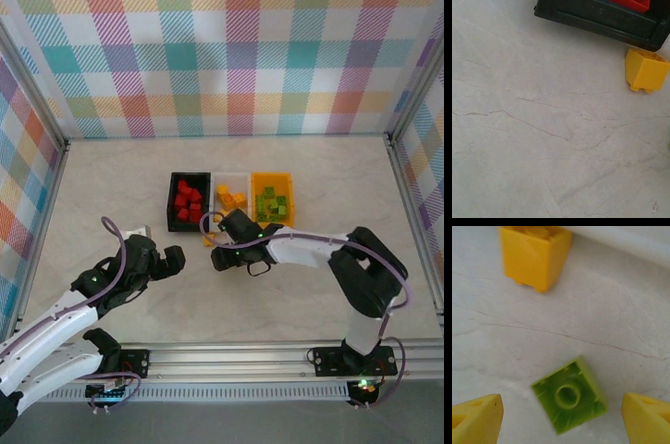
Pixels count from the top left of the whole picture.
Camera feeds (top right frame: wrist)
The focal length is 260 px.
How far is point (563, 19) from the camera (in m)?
0.211
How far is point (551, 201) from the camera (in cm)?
20.5
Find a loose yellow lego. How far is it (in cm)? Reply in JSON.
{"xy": [647, 69], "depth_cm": 23.7}
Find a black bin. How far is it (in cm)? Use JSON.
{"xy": [597, 15], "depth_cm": 21.5}
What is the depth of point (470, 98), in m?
0.199
